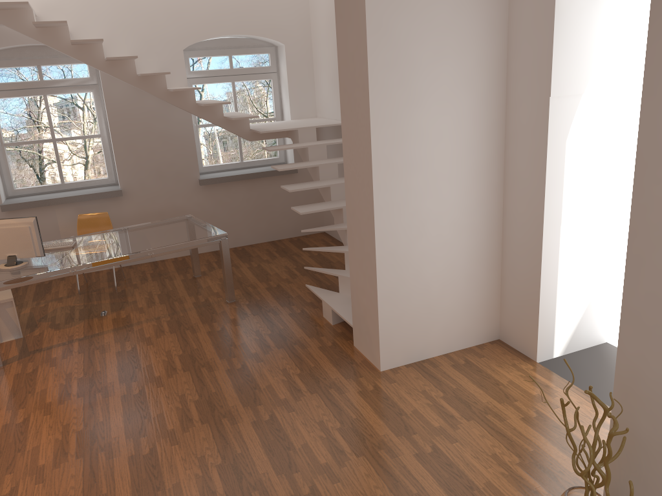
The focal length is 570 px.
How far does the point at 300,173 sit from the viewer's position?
7.97 m

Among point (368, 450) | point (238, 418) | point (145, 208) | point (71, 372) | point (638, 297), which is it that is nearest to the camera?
point (638, 297)

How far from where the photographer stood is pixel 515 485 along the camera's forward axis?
125 inches

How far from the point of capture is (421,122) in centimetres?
402

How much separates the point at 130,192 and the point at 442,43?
4662 millimetres

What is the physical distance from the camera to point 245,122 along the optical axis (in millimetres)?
6831

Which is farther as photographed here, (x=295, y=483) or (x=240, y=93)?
(x=240, y=93)

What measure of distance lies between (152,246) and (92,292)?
1556 mm

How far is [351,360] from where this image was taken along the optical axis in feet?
15.2

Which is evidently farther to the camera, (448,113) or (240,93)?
(240,93)

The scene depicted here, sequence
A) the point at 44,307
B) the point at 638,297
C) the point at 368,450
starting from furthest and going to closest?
the point at 44,307 → the point at 368,450 → the point at 638,297

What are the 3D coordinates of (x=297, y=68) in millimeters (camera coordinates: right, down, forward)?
(-440, -2379, 7576)

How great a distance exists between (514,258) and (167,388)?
2866 mm

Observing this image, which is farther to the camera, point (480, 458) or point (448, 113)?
point (448, 113)

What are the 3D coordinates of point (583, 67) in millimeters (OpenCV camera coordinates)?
(1705, -1220, 3871)

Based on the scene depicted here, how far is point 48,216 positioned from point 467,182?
5.12 metres

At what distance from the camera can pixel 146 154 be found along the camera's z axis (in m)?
7.13

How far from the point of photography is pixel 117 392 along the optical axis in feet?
14.4

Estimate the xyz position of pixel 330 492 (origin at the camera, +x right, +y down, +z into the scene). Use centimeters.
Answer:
(-1, 137, 321)

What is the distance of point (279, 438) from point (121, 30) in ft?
17.2

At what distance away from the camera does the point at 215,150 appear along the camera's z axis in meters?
9.53

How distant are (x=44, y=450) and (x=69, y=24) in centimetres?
483

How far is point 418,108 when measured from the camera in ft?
13.1
